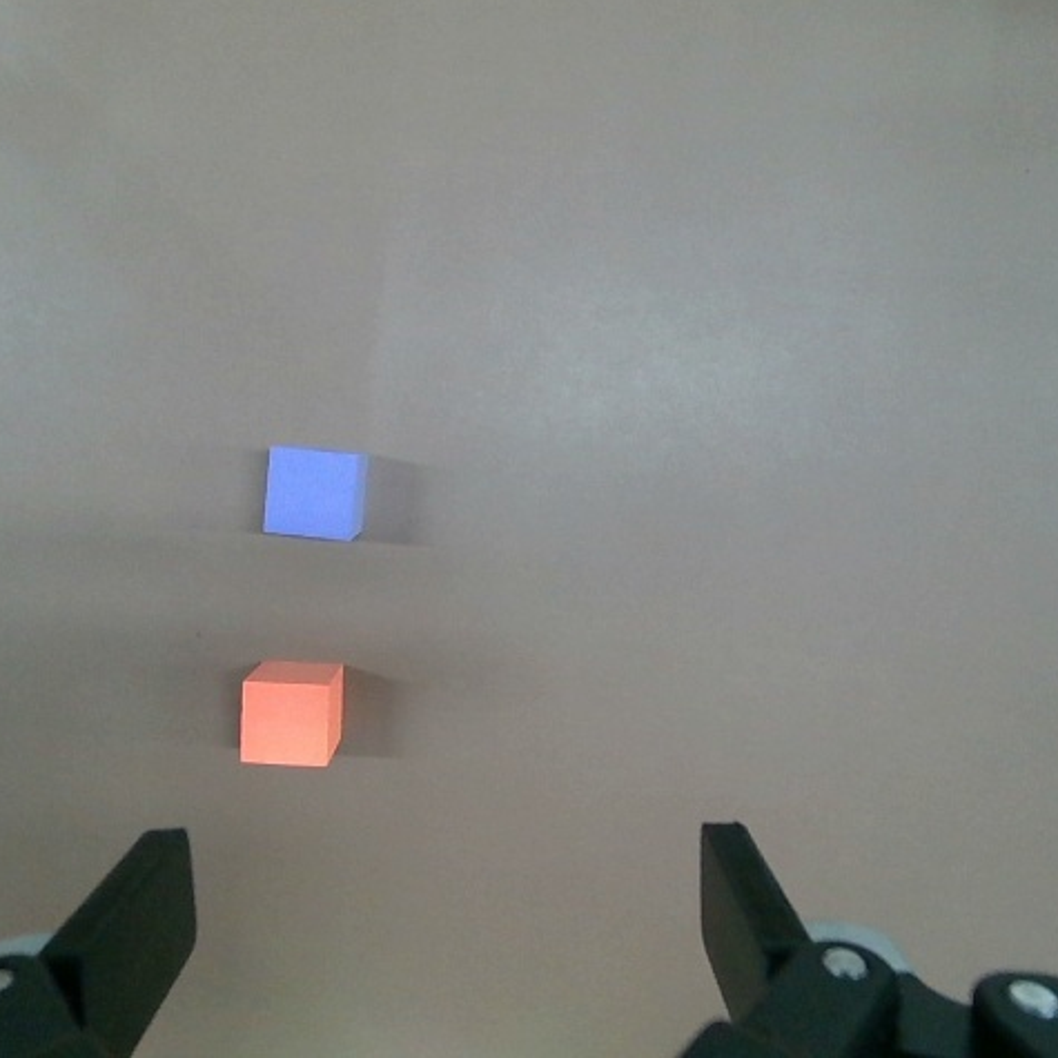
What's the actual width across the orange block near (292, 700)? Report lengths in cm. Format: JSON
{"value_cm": 6.9}

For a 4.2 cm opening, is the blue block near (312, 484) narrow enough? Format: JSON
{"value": false}

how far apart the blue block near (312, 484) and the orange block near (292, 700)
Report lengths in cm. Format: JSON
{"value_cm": 15.6}

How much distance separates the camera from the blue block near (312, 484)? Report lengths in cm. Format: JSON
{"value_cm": 59.6}

